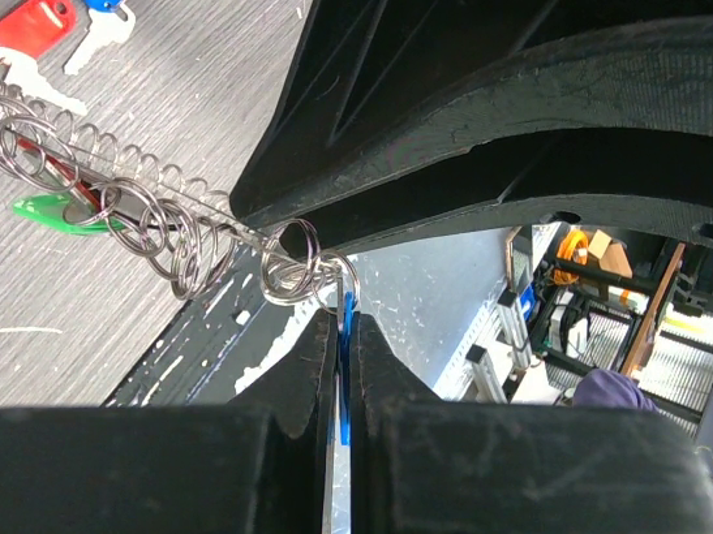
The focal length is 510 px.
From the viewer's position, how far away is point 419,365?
71.9cm

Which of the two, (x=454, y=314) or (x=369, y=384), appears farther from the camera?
(x=454, y=314)

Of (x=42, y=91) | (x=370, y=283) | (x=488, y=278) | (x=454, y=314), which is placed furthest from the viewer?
(x=488, y=278)

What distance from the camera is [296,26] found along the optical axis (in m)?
0.393

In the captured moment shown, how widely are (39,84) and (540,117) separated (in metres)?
0.280

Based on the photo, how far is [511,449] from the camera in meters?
0.033

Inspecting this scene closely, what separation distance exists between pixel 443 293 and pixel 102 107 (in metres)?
0.513

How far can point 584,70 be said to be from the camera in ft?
0.260

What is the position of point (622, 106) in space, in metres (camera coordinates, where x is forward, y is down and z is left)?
(0.083, -0.026, -0.044)

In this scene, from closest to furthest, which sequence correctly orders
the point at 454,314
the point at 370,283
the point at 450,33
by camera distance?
the point at 450,33, the point at 370,283, the point at 454,314

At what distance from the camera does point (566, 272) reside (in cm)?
370.3

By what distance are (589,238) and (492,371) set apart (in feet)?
11.150

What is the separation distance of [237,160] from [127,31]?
117 mm

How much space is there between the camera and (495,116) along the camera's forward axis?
0.097 m

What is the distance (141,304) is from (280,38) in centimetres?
22.4

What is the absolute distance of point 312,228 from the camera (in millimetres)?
148

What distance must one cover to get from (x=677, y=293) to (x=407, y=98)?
3.560 metres

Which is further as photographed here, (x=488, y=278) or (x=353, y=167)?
(x=488, y=278)

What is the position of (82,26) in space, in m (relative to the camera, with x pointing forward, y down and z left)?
(0.279, -0.135, 0.153)

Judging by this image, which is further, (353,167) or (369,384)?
(353,167)

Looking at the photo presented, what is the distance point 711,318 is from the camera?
11.995 feet

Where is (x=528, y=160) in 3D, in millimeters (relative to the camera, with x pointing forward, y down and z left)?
(125, -26, -42)

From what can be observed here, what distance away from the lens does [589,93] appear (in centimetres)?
8.4
